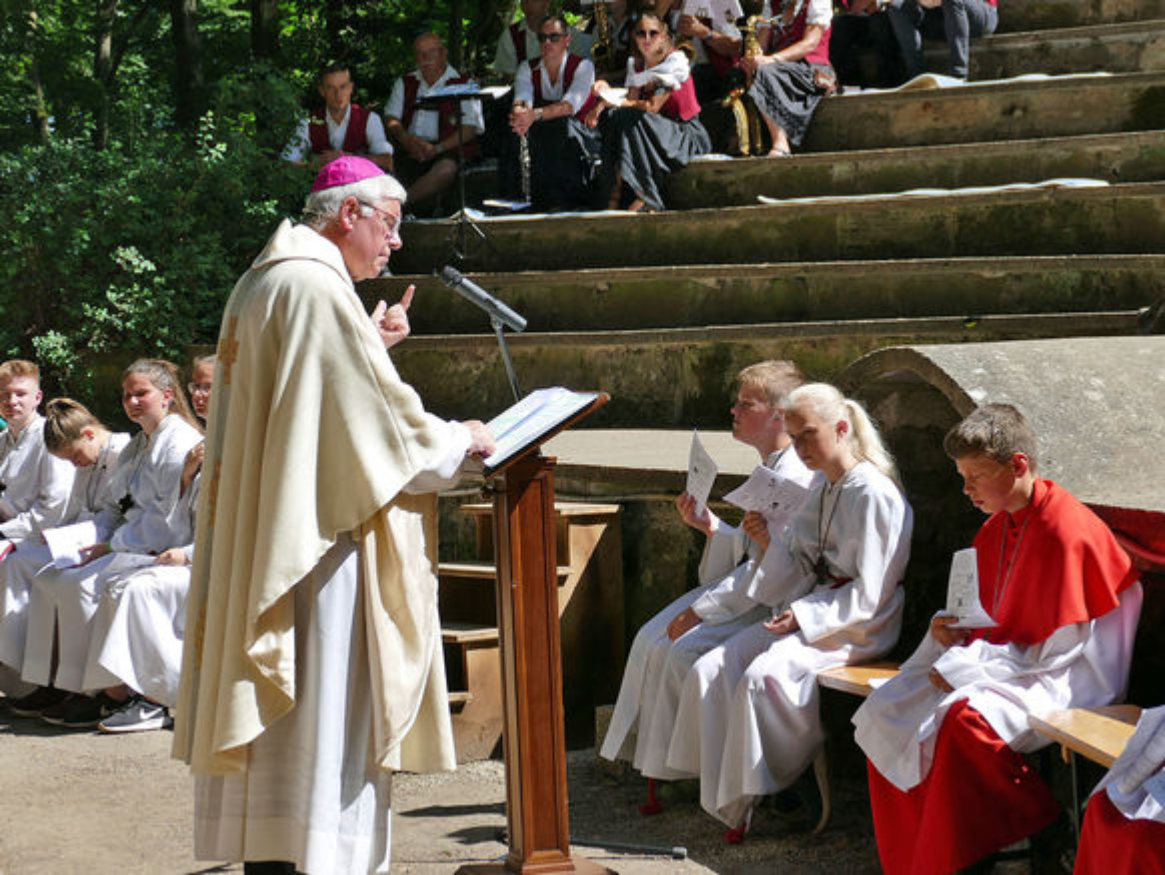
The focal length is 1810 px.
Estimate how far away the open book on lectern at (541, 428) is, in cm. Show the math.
Edges: (484, 473), (607, 393)
True span parallel to the image plane ≈ 39.8 cm
Span in pixels = √((607 - 484)² + (473 - 393)²) = 147 px
Distance = focal length × true span / span in pixels = 1810 × 39.8 / 147 = 490.1 cm
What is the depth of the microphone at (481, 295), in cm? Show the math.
Edges: (441, 269), (524, 331)
True span parallel to the image plane ≈ 30.8 cm
Span in pixels = √((524 - 441)² + (331 - 269)²) = 104 px
Distance = focal length × true span / span in pixels = 1810 × 30.8 / 104 = 536.0 cm
